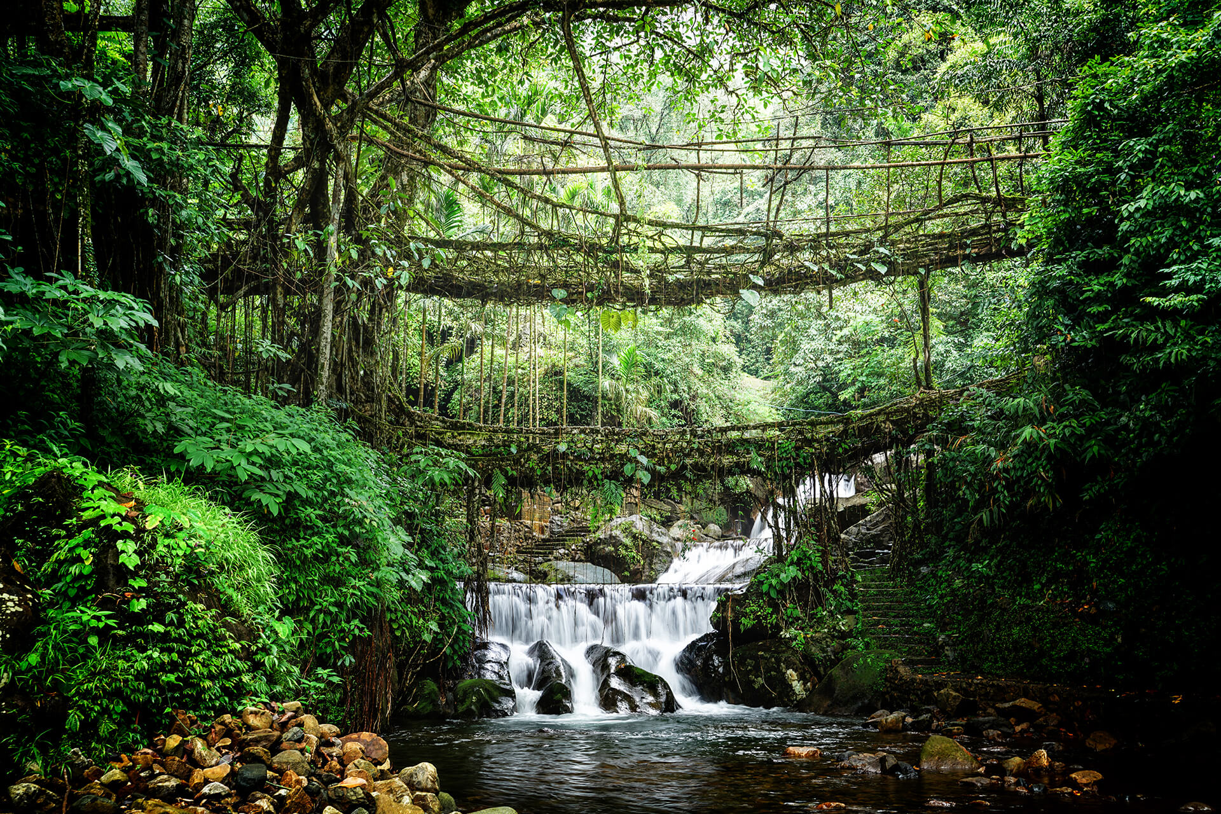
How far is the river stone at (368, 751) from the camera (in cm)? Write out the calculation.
Edges: (343, 749), (388, 749)
Real size ≈ 31.7 cm
Size in pixels = 388 - 343 = 45 px
Focal length ≈ 690 px
Depth = focal length · real size / size in pixels = 690 · 31.7 / 45 = 486.1 cm
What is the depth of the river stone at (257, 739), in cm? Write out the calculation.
Edges: (240, 737), (279, 739)
Real size ≈ 21.8 cm
Size in pixels = √((279 - 240)² + (739 - 737)²) = 39 px
Depth = focal length · real size / size in pixels = 690 · 21.8 / 39 = 385.7 cm
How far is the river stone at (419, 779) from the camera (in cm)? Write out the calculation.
Edges: (399, 778), (439, 778)
Real size ≈ 28.5 cm
Size in pixels = 439 - 399 = 40 px
Depth = focal length · real size / size in pixels = 690 · 28.5 / 40 = 491.6 cm
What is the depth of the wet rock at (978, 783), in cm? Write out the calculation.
Edges: (959, 782), (996, 782)
Real size ≈ 31.8 cm
Size in pixels = 996 - 959 = 37 px
Depth = focal length · real size / size in pixels = 690 · 31.8 / 37 = 593.0 cm
